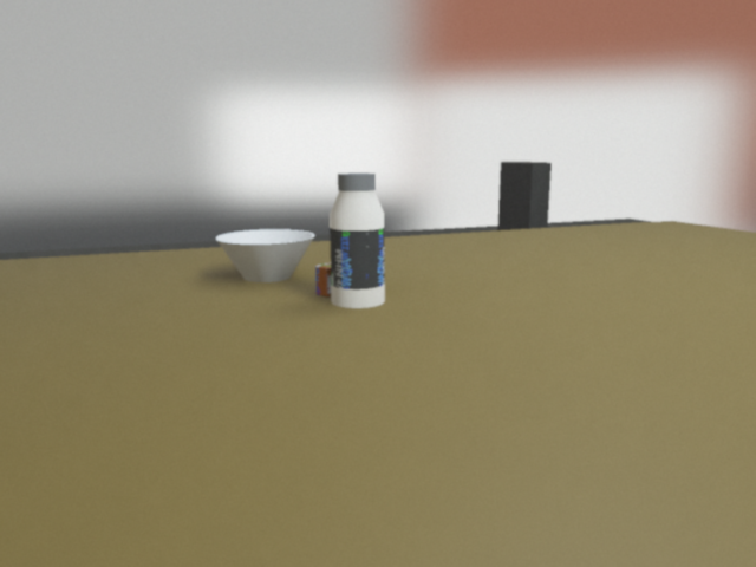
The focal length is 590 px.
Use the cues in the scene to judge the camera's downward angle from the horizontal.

13°.

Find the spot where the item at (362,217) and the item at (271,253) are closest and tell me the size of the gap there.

6cm.

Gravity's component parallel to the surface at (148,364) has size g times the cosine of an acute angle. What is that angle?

90°.

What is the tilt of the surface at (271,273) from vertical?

32°.

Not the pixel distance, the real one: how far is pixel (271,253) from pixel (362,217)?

12cm.

